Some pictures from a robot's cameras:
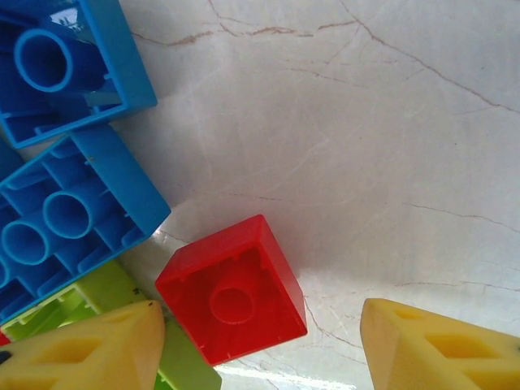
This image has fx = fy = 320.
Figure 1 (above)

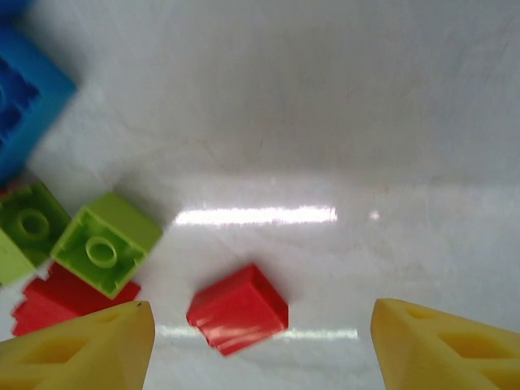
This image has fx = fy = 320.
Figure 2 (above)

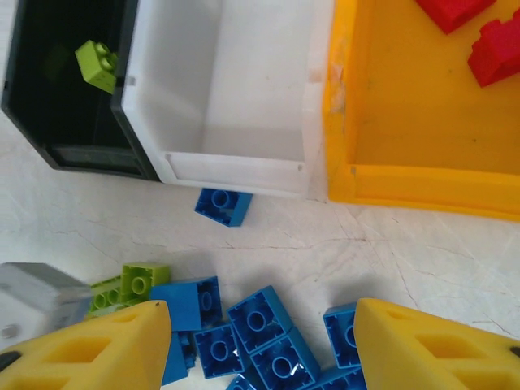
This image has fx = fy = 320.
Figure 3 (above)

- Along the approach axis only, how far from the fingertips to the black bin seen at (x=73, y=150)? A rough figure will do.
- approximately 168 millimeters
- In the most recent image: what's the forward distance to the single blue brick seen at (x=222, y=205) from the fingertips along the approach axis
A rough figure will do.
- approximately 133 millimeters
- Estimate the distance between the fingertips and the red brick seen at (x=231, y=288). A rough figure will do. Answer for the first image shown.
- approximately 15 millimeters
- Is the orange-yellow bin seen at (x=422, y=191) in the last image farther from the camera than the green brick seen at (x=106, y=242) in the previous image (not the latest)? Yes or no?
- yes
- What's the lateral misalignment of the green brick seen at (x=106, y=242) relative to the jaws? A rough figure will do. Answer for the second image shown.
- left: 64 millimeters
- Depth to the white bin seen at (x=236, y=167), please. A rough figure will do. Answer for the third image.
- approximately 200 millimeters
